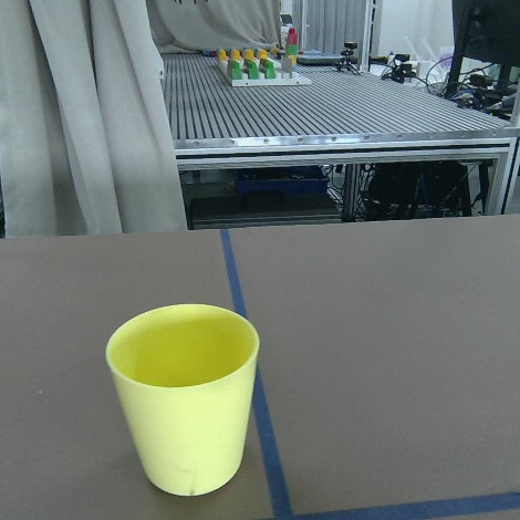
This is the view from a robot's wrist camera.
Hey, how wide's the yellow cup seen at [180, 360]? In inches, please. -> 3 in.
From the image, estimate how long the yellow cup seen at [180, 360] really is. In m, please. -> 0.10 m.
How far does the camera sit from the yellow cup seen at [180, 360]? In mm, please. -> 311 mm.
